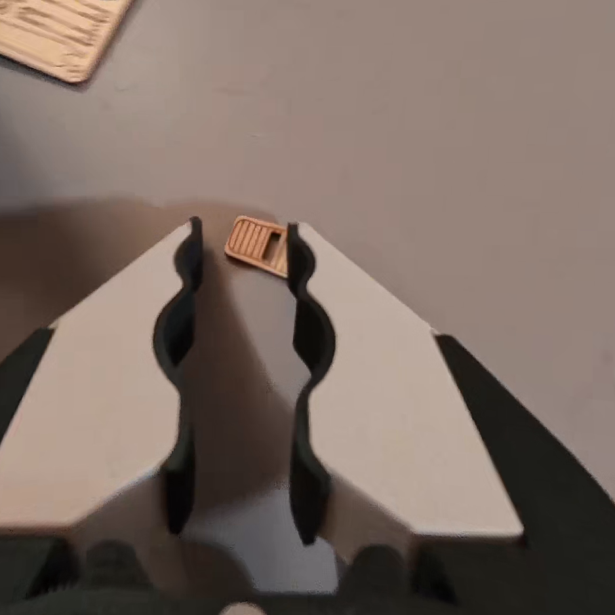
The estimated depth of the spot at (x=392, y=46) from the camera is 0.175 m.
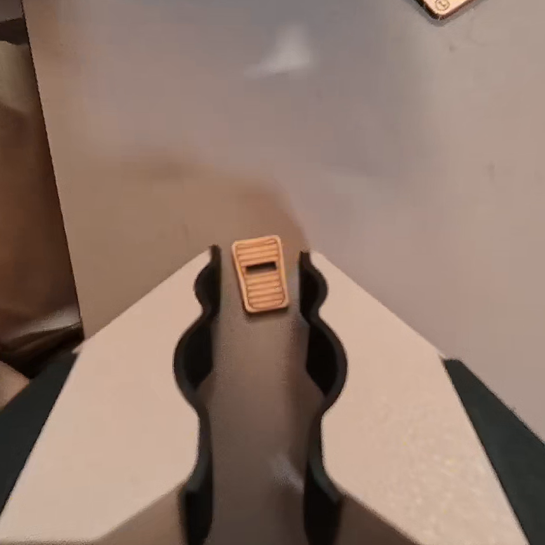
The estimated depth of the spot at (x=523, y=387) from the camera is 0.146 m.
